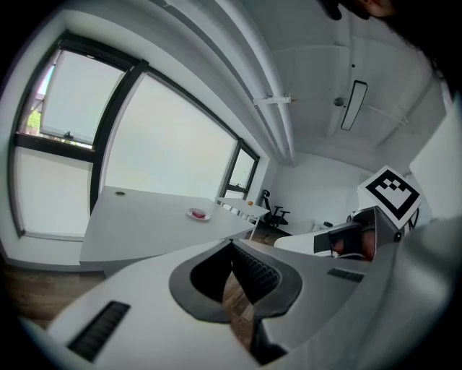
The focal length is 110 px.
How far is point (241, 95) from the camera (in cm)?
102.3
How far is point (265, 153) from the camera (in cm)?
204.5
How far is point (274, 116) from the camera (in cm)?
121.2
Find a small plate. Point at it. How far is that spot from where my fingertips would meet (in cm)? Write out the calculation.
Where the fingertips would meet: at (238, 234), depth ≈ 11.0 cm
Small plate: at (190, 211), depth ≈ 61.0 cm
Ahead = object depth − fingertip depth = 61.0 − 11.0 = 50.0 cm
Right of the fingertips ≈ -24.9 cm
Down from the fingertips ≈ 10.4 cm
Straight-line distance = √(ahead² + right² + down²) = √(50.0² + (-24.9)² + 10.4²) = 56.8 cm
